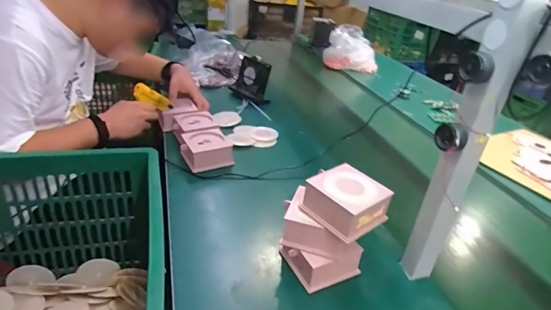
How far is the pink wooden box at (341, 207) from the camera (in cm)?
59.0
